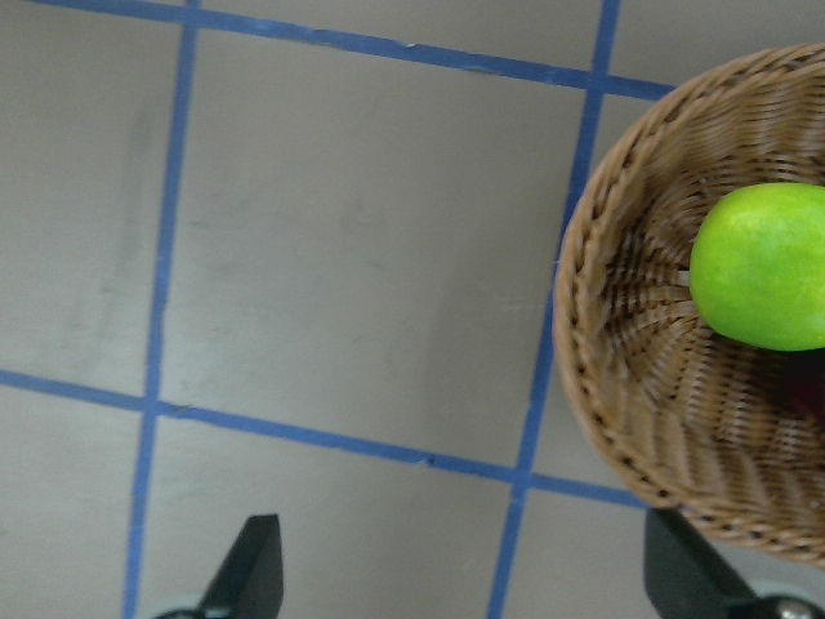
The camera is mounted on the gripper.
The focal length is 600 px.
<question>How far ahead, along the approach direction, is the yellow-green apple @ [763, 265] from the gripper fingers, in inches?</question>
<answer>5.0 in</answer>
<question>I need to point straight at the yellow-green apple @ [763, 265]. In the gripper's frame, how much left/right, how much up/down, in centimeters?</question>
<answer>Right: 15.0 cm, up: 6.5 cm</answer>
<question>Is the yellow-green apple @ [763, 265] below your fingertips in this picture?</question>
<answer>No</answer>
